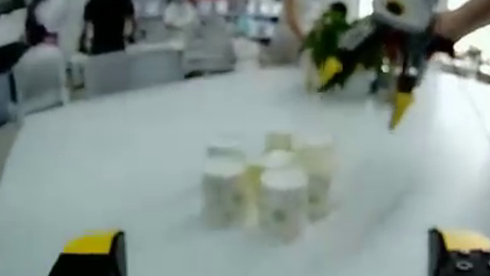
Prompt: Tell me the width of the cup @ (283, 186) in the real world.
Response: 5.7 cm

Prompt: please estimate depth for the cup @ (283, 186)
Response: 29.3 cm

